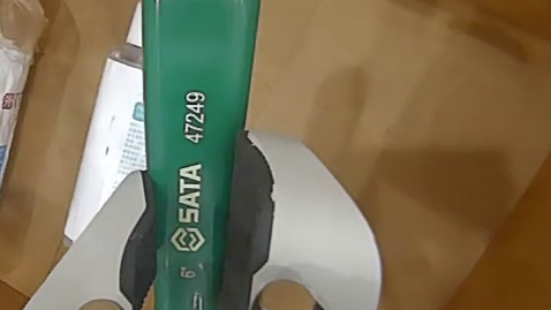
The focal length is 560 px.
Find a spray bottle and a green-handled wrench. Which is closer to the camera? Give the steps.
Spray bottle: pixel (105, 112), depth ~ 23.3 cm
Green-handled wrench: pixel (198, 54), depth ~ 10.2 cm
Depths: 10.2 < 23.3
Answer: green-handled wrench
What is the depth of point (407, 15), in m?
0.223
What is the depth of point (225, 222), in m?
0.121
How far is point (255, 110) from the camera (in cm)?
24.9
